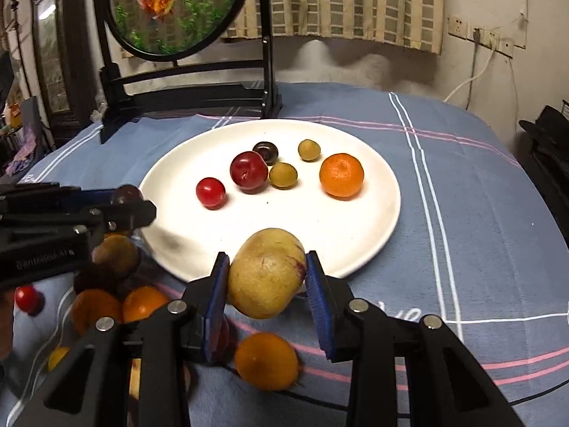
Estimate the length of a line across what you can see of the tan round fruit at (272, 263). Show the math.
Actual size ≈ 4.3 cm
Edges: (238, 310), (294, 235)
Size in pixels = √((294 − 238)² + (310 − 235)²) = 94 px
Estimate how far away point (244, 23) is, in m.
0.741
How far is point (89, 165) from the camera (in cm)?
35.3
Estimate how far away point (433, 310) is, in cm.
14.2
